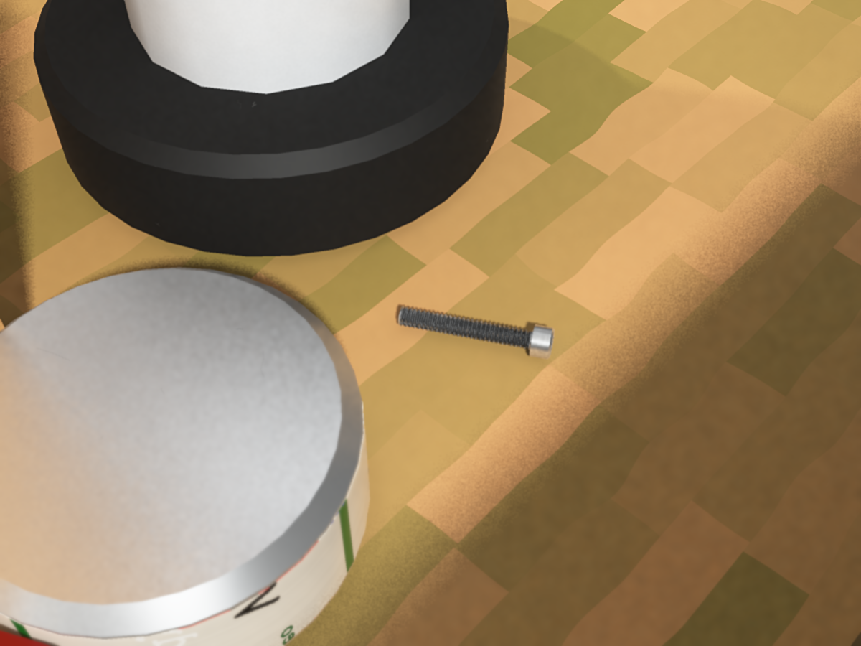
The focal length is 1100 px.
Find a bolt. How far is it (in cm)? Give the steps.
Pixel: (481, 331)
Opposite edges: (399, 315), (551, 343)
Size in pixels = √((551 - 399)² + (343 - 315)²) = 155 px
Actual size ≈ 3.7 cm
Distance from the camera = focal length · actual size / size in pixels = 1100 · 3.7 / 155 = 26.3 cm
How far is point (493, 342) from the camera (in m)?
0.27
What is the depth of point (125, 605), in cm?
18.8
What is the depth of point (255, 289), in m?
0.23
